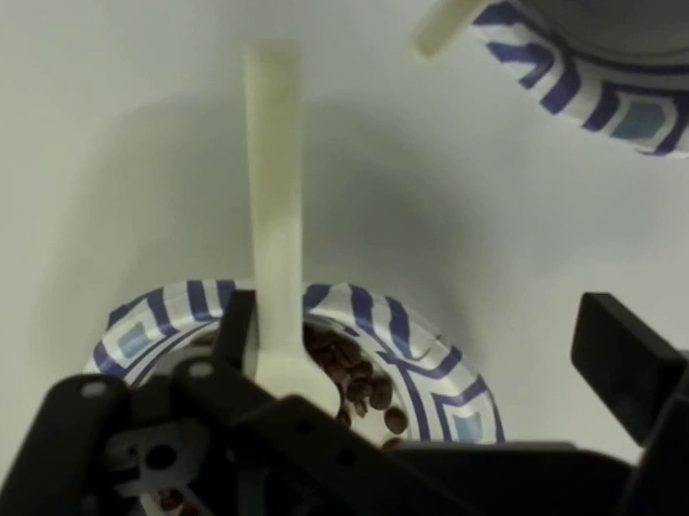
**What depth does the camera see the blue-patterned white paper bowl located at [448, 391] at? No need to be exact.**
0.17 meters

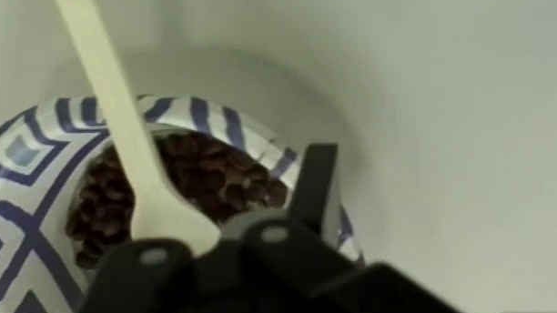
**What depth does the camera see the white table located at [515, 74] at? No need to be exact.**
0.22 meters

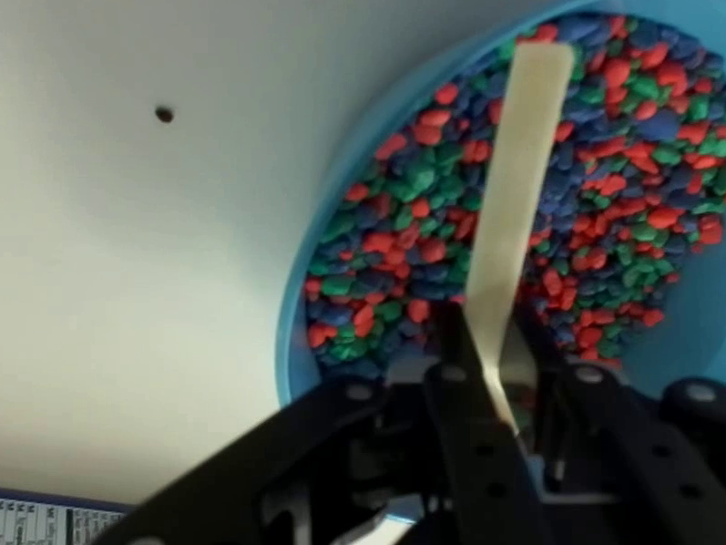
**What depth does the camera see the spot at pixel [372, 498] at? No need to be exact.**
0.12 meters

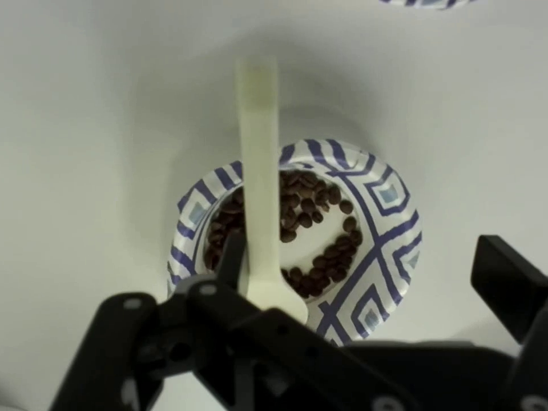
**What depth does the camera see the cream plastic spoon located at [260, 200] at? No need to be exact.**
0.15 meters

